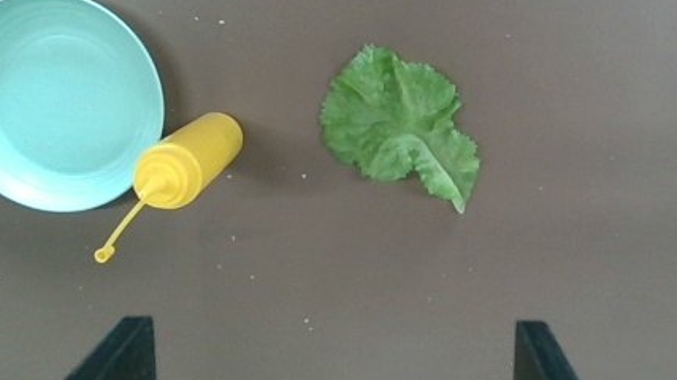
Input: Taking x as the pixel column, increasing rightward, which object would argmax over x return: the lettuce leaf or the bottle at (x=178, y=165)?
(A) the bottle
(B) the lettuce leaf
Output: (B)
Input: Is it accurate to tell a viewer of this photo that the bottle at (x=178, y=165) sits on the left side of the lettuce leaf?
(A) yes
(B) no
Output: (A)
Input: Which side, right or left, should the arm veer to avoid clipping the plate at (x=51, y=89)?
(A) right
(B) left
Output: (A)
